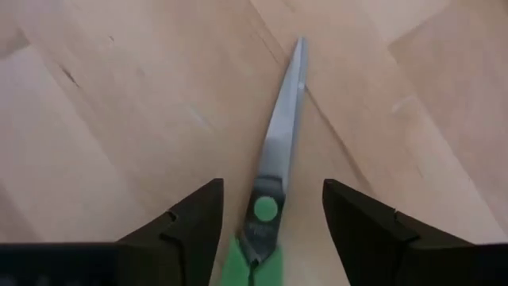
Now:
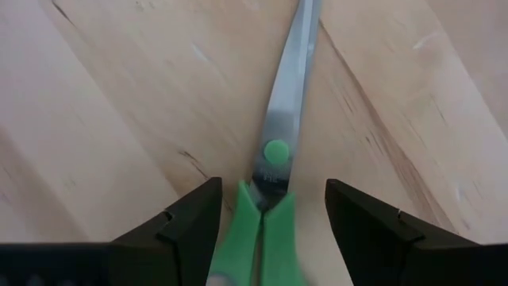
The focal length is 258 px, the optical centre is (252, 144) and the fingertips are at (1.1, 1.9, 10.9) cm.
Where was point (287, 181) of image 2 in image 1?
[276, 235]
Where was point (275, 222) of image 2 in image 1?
[263, 275]
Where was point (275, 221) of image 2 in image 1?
[263, 275]
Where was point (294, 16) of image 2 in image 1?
[283, 78]
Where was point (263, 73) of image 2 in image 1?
[254, 134]
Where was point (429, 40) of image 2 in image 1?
[404, 104]
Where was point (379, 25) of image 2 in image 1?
[359, 90]
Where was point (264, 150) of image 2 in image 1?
[254, 207]
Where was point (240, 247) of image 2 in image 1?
out of view
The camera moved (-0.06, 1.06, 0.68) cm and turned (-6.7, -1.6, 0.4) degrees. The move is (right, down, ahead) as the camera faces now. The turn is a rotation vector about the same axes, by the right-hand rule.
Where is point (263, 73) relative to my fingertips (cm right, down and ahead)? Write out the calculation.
In image 1: (254, 134)
Lens distortion: small
With the camera's turn undone = (254, 134) rotated by (6.7, 1.6, -0.4) degrees = (261, 103)
Disparity in y = 103 - 73 = 30 px
Pixels from centre = 103 - 144 = -41 px
Depth = (focal length × move down - pixels from centre × move ahead) / disparity = (258 × 1.06 - (-41) × 0.68) / 30 = (273.48 - (-27.88)) / 30 = 301.36 / 30 = 10.0 cm
Right of the camera = (x - centre x) × depth / focal length = (263 - 252) × 10.0 / 258 = 0.4 cm
Down from the camera = (y - centre y) × depth / focal length = (73 - 144) × 10.0 / 258 = -2.8 cm
Offset = (right, down, depth) - fingertips = (0.4, -2.8, 10.0) - (1.1, 1.9, 10.9) = (-0.7, -4.7, -0.9) cm
Is that point where the fingertips would close? no
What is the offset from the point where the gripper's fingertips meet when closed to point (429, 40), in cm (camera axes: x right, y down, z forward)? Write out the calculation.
In image 1: (404, 104)
Lens distortion: small
With the camera's turn undone = (404, 104) rotated by (6.7, 1.6, -0.4) degrees = (418, 70)
Disparity in y = 70 - 40 = 30 px
Pixels from centre = 70 - 144 = -74 px
Depth = (focal length × move down - pixels from centre × move ahead) / disparity = (258 × 1.06 - (-74) × 0.68) / 30 = (273.48 - (-50.32)) / 30 = 323.8 / 30 = 10.8 cm
Right of the camera = (x - centre x) × depth / focal length = (429 - 252) × 10.8 / 258 = 7.4 cm
Down from the camera = (y - centre y) × depth / focal length = (40 - 144) × 10.8 / 258 = -4.4 cm
Offset = (right, down, depth) - fingertips = (7.4, -4.4, 10.8) - (1.1, 1.9, 10.9) = (6.3, -6.3, -0.1) cm
Is that point where the fingertips would close? no
